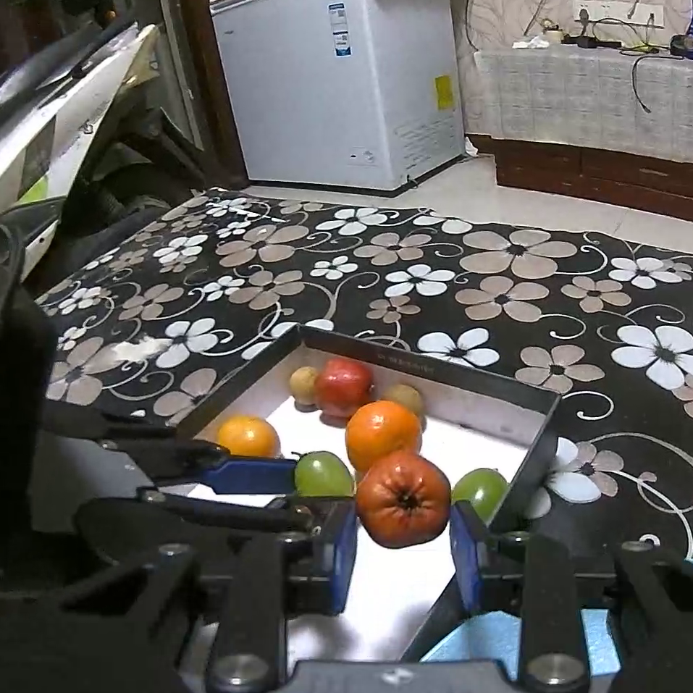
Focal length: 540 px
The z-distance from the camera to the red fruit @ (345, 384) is 0.299 metres.
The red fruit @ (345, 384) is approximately 0.031 metres in width.
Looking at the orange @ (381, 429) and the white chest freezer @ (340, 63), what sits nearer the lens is the orange.
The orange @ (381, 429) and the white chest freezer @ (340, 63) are 1.748 metres apart.
